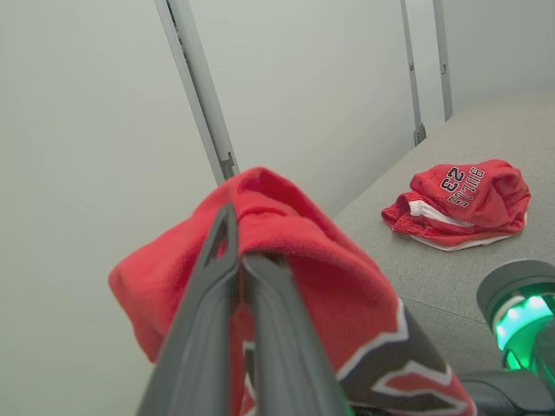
To fit around the red fabric located at (475, 192), the fingers should spread 11.6 centimeters.
